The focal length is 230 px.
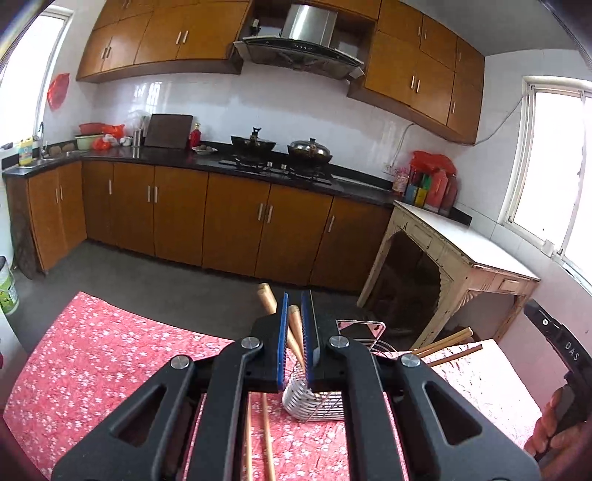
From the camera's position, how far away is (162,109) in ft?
4.808

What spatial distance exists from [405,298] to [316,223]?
2.233 ft

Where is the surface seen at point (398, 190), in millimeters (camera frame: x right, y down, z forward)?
(871, -423, 1770)

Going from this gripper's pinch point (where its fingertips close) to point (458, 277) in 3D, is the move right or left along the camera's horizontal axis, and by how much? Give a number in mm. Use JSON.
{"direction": "right", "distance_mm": 611}

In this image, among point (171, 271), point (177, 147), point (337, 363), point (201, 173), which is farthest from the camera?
point (177, 147)

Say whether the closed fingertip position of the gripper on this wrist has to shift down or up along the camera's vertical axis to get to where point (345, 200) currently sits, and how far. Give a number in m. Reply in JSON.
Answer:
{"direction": "up", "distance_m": 0.273}

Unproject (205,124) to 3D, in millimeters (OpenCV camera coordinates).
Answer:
(-725, -938, 1567)

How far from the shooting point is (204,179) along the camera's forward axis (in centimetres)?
122.4

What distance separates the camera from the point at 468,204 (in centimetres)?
145.2

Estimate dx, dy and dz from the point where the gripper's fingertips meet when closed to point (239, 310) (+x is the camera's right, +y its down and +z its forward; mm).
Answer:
(-329, 377, 1152)

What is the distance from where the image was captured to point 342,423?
0.272 metres

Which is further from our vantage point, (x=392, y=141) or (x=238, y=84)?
(x=392, y=141)

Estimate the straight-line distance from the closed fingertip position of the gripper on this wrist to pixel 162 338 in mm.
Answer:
350

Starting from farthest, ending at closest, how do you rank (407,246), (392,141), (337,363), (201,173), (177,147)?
(392,141), (177,147), (407,246), (201,173), (337,363)

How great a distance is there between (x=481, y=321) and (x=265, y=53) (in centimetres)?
235.8

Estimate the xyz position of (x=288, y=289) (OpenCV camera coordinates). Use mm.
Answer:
(-53, 346, 1584)

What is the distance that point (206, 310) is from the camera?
47.12 inches

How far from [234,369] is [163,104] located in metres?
2.140

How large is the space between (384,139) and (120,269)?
7.497 feet

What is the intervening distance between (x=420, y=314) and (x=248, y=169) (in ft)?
4.412

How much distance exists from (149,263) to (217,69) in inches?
60.38

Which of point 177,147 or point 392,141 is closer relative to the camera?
point 177,147

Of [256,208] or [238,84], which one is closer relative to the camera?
[256,208]

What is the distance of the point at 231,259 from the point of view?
1.463 meters

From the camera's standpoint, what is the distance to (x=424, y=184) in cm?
168.1

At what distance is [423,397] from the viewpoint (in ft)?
0.152

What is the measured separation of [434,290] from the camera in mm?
1096
